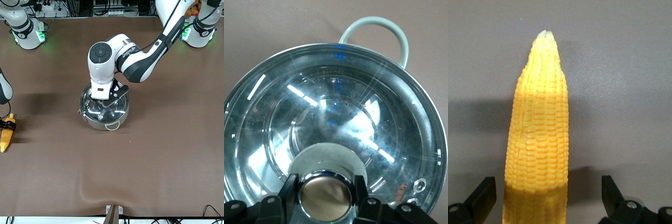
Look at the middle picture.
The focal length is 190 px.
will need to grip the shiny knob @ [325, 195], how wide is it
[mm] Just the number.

38

